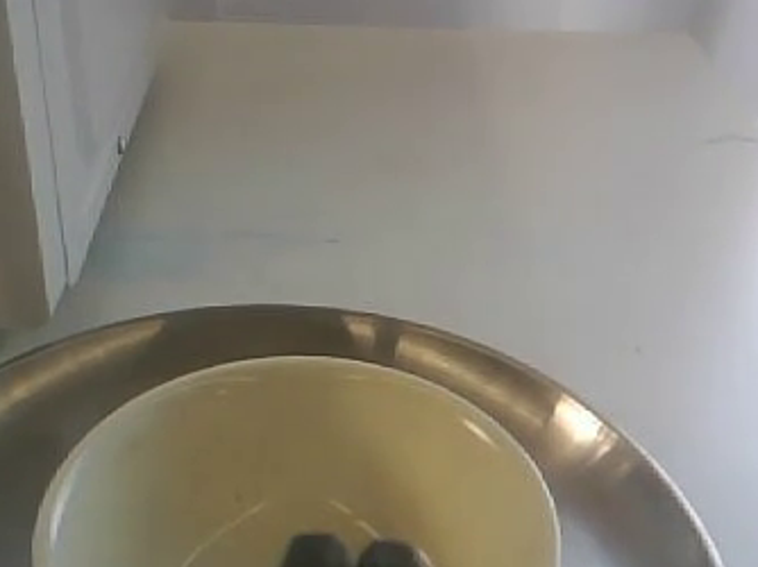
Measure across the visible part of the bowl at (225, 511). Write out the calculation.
Physical size ≈ 12.7 cm
Edge pixels: (32, 565), (548, 491)
Size in the image = √((548 − 32)² + (565 − 491)²) = 521 px
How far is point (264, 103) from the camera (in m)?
0.619
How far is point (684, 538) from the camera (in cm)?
32.0
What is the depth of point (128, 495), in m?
0.303
